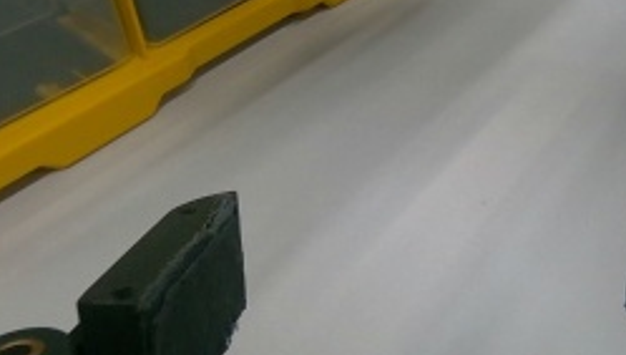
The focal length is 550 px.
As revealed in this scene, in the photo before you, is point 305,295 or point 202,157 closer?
point 305,295

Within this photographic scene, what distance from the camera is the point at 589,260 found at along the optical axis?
21.9 cm

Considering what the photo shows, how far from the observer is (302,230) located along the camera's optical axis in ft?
0.78

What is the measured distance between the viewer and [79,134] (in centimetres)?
26.9

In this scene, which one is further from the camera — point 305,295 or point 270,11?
point 270,11

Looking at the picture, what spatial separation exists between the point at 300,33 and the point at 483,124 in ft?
0.43

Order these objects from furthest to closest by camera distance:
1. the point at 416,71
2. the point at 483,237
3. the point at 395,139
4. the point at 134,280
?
the point at 416,71, the point at 395,139, the point at 483,237, the point at 134,280

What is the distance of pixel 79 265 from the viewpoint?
0.758ft

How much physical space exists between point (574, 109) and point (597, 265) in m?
0.10

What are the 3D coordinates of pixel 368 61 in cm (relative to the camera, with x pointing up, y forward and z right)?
(6.8, 32.0, 3.3)

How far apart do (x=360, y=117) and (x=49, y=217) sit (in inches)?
5.90

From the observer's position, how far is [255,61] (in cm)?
32.4

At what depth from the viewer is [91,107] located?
0.27m

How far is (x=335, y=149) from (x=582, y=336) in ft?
0.46

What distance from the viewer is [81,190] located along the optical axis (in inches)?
10.21

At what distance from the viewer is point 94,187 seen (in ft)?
0.85

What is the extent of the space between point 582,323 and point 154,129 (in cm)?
21.7

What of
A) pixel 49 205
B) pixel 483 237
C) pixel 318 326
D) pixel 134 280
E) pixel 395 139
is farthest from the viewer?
pixel 395 139

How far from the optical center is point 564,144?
267 millimetres

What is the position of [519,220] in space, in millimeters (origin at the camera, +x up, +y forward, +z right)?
(-19, 236, 93)

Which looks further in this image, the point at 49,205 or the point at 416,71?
the point at 416,71

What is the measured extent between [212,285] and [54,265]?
0.17 meters

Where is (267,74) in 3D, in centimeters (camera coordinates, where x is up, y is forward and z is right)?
(5.8, 31.5, -2.4)
